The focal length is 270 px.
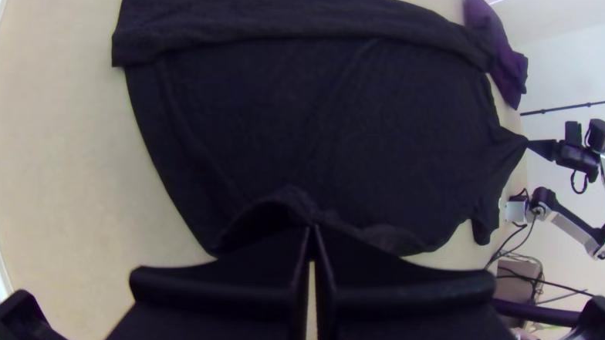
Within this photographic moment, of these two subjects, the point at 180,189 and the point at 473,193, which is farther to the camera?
the point at 473,193

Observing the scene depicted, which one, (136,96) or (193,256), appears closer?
(136,96)

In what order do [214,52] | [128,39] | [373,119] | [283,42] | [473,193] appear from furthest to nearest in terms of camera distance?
[473,193] > [373,119] > [283,42] > [214,52] > [128,39]

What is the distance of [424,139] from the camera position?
35.7 cm

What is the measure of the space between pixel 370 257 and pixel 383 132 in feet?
0.894

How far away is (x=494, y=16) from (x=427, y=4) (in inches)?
9.30

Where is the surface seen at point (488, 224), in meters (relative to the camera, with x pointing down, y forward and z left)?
(0.115, 0.436, -0.374)

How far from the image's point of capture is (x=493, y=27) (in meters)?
0.442

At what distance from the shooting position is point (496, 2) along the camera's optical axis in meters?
0.800

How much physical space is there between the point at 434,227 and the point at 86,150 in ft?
1.415

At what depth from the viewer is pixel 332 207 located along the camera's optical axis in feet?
0.899

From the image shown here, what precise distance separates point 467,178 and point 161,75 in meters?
0.487

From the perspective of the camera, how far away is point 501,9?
2.831 feet

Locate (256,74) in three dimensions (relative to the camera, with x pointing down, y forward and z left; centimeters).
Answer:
(-8.9, 23.5, 4.3)

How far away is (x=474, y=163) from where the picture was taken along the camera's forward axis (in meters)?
0.440

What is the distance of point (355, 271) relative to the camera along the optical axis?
2.06 inches

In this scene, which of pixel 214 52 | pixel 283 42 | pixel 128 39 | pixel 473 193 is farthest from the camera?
pixel 473 193

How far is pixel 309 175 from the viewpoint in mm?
261

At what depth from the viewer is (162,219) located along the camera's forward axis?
195mm

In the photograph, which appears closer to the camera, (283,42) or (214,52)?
(214,52)

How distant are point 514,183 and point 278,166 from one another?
0.735 m

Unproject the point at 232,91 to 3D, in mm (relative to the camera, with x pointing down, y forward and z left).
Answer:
(-70, 224, 63)

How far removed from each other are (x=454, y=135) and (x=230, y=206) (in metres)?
0.387
